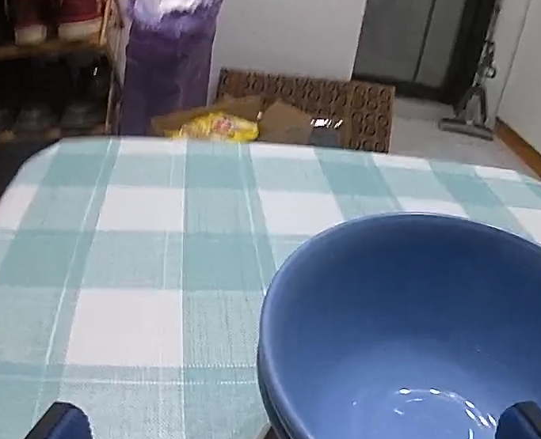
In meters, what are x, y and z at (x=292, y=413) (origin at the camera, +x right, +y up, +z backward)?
(0.006, -0.057, -0.136)

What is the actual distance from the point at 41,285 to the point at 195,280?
11.9 centimetres

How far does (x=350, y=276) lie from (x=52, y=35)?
99.5 centimetres

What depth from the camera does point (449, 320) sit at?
0.239 m

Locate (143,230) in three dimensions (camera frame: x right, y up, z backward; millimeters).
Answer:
(-109, -8, -409)

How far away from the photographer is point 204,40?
1.013 meters

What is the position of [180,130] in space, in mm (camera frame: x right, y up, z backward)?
(-183, 184, -974)

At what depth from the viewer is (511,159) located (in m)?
1.930

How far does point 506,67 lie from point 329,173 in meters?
1.896

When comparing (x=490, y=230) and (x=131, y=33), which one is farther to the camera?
(x=131, y=33)

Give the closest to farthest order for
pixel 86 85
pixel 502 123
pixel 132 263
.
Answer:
pixel 132 263
pixel 86 85
pixel 502 123

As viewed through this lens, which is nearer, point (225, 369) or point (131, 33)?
point (225, 369)

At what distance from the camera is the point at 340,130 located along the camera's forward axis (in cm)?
130.2

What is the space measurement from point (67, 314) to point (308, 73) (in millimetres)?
1140

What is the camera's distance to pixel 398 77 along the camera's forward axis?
6.760 feet

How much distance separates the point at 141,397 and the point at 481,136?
7.014ft

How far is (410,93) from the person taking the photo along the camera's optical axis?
6.879 feet

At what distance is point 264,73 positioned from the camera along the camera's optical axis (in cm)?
129.8

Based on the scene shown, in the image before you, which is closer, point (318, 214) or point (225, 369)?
point (225, 369)

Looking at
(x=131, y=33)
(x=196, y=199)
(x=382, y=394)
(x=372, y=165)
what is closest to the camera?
(x=382, y=394)

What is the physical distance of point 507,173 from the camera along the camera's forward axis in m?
0.631

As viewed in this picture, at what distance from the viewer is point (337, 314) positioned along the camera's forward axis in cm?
22.1
